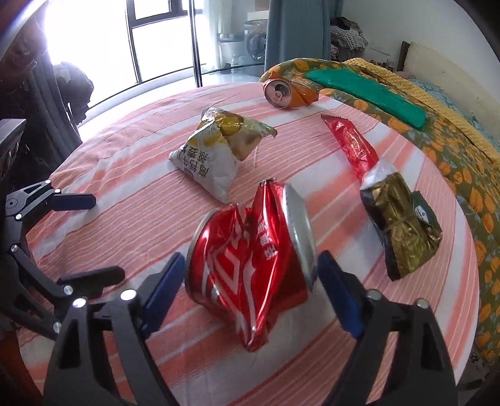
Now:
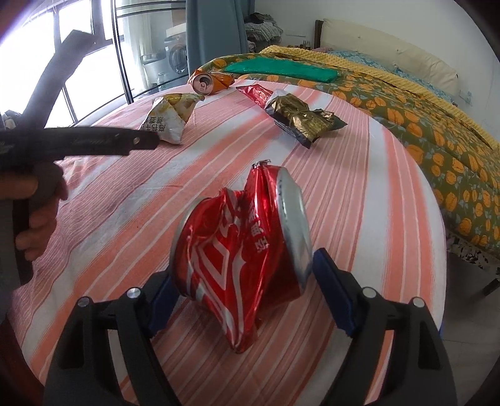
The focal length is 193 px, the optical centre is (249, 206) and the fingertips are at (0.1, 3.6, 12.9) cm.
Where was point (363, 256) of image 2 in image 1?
out of view
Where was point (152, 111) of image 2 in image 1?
[194, 139]
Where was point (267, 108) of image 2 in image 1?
[365, 192]
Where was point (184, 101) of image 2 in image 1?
[246, 134]
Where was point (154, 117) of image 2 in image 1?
[196, 149]
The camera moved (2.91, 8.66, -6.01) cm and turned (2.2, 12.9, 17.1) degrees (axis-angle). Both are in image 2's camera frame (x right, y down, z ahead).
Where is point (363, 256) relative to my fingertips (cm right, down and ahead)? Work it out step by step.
Match in image 1: out of view, so can't triangulate
Depth by eye ≈ 11.4 cm
Right of the camera ≈ 7.9 cm
Down from the camera ≈ 3.4 cm
From the fingertips = (right, down, depth) − fingertips = (7.9, 3.4, 11.4) − (0.1, 3.6, 12.9) = (7.8, -0.2, -1.5) cm
Between the fingers? no
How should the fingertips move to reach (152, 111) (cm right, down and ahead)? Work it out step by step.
Match in image 1: (194, 139)
Lens distortion: too large to triangulate
Depth by eye ≈ 19.5 cm
Right of the camera ≈ -12.0 cm
Down from the camera ≈ -11.7 cm
From the fingertips = (right, down, depth) − fingertips = (-12.0, -11.7, 19.5) − (0.1, 3.6, 12.9) = (-12.1, -15.3, 6.6) cm
Between the fingers? no
